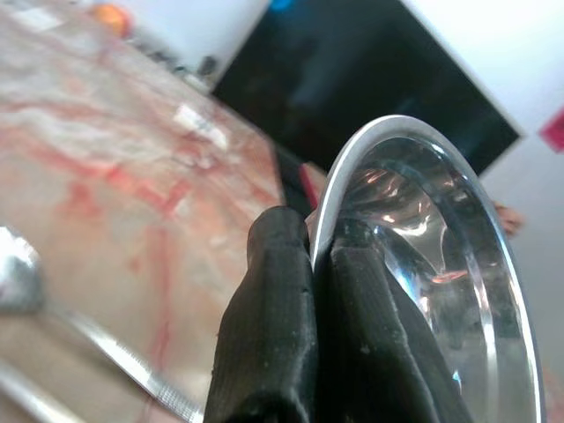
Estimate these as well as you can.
What's the straight distance from the silver spoon @ (x=21, y=283) over to pixel (x=194, y=287)?
12.5 cm.
What's the straight distance from pixel (x=8, y=87) over to pixel (x=193, y=381)?
30.9 cm.
What's the straight distance from pixel (x=414, y=263) over to pixel (x=174, y=110)?
48.3 cm.
What's the straight distance from pixel (x=454, y=179) over to pixel (x=52, y=181)?
27.6 cm.
What's the depth to the silver spoon @ (x=21, y=283)?
17.9 cm.
Could you check which is nearer to the camera, pixel (x=52, y=181) or pixel (x=8, y=87)?
Pixel (x=52, y=181).
Depth reading at pixel (x=414, y=263)?
17.5 cm.
